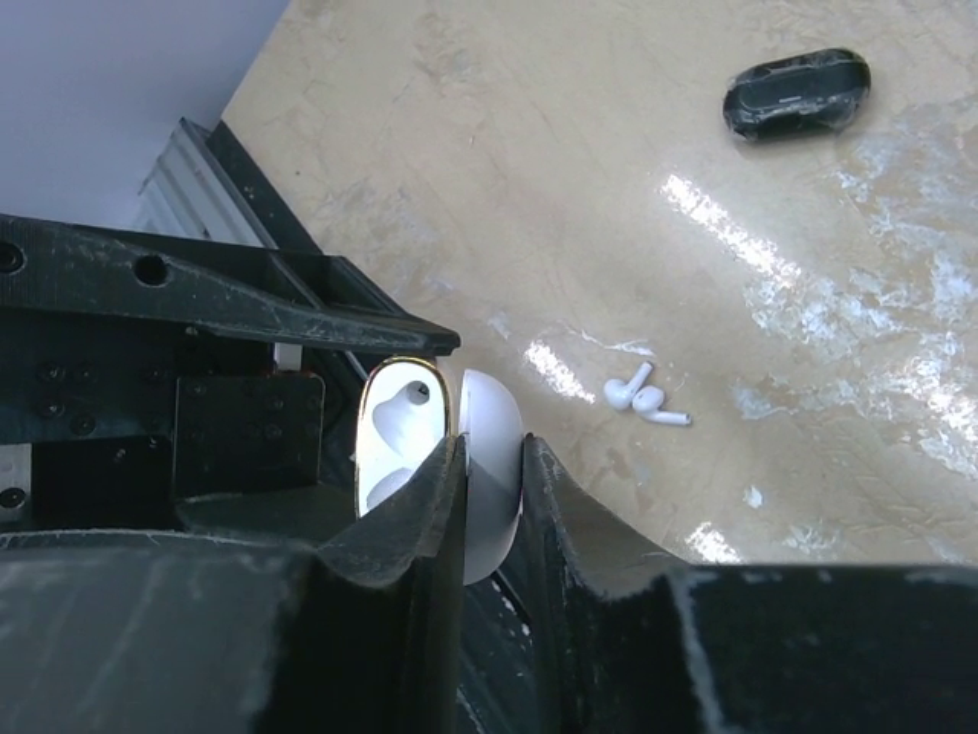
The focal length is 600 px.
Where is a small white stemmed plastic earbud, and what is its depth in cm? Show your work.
Position in the image: (619, 390)
Endpoints: (608, 402), (648, 362)
Apparent size = √((648 − 608)² + (402 − 362)²) = 57 px
Real size ≈ 3.1 cm
Distance = focal length × real size ÷ apparent size = 600 × 3.1 ÷ 57 = 32.6 cm
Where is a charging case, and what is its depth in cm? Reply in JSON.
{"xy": [408, 401], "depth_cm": 15.1}
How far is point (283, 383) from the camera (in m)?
0.206
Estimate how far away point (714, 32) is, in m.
0.340
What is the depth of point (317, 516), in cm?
18.3
